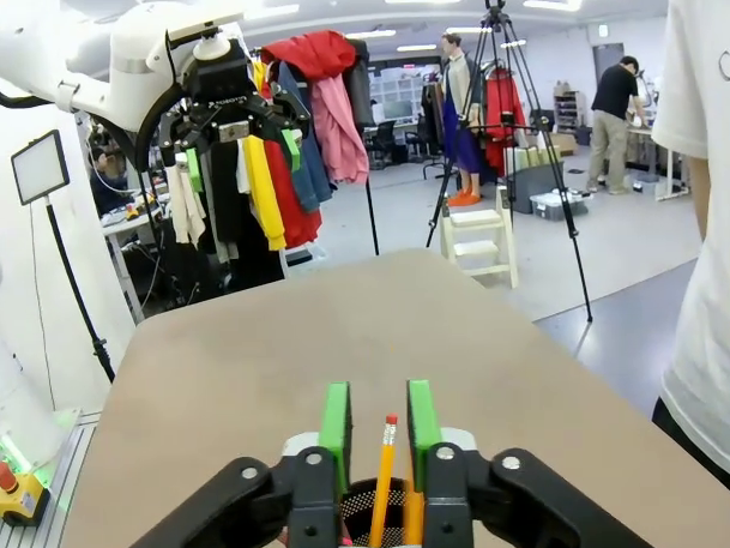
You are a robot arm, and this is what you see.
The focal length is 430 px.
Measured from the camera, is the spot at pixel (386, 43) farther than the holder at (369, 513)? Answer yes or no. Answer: yes
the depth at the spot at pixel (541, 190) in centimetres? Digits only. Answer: 403.5
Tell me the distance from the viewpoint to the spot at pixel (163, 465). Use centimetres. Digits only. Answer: 41.1
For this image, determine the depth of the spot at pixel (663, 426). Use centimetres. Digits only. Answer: 49.7
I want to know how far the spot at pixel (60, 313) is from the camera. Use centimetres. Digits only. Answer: 144.8
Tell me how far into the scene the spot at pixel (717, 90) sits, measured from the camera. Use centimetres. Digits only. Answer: 34.1
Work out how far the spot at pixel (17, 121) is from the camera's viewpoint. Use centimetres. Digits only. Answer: 117.3
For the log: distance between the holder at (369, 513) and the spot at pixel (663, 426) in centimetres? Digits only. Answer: 49.6
